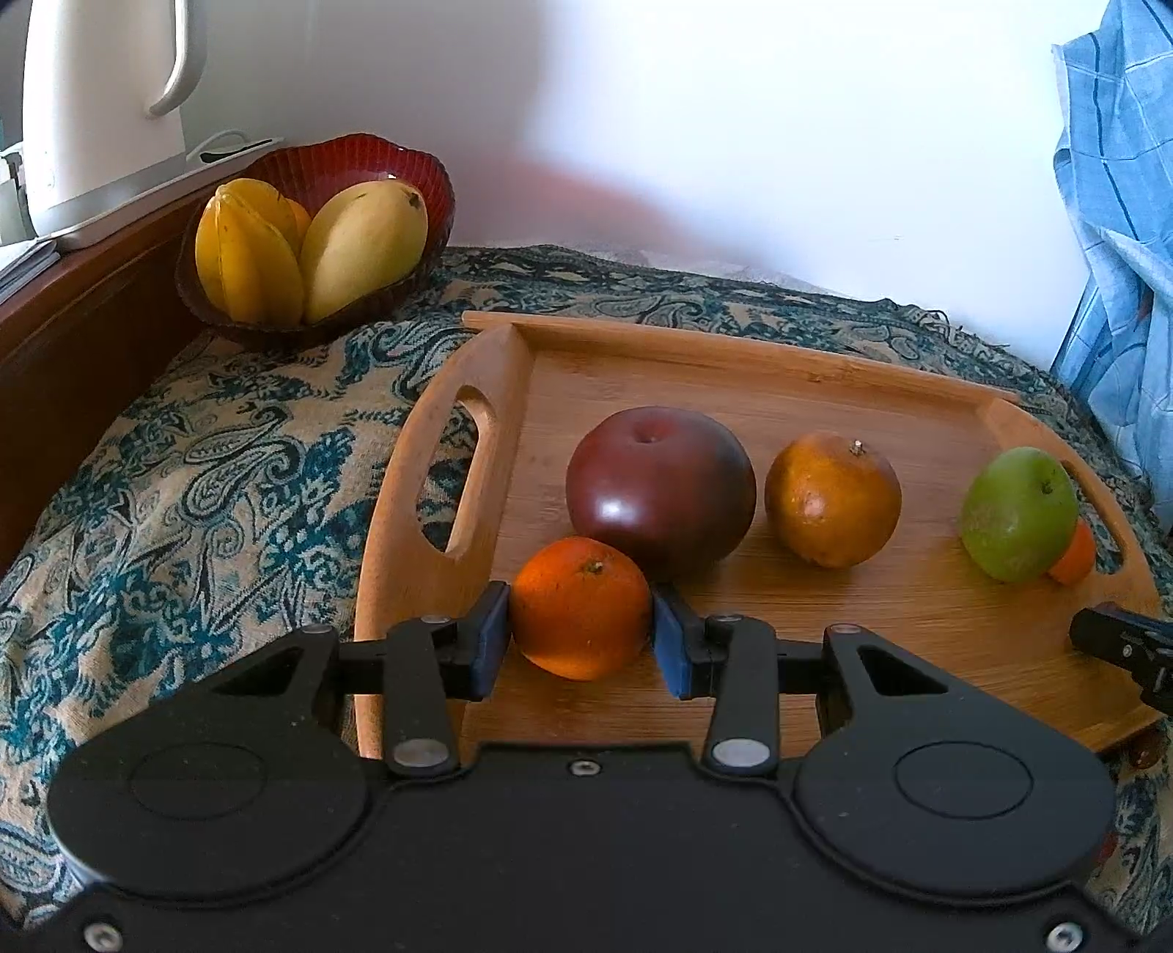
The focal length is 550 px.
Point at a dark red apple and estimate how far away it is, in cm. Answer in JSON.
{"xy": [660, 488], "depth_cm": 16.8}
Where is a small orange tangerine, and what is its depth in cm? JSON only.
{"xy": [580, 616], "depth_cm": 13.1}
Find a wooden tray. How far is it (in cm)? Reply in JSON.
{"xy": [770, 367], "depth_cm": 30.3}
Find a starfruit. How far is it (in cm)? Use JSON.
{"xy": [246, 254], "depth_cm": 26.7}
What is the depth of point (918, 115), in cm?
41.0
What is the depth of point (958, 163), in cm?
43.1
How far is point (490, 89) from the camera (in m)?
0.448
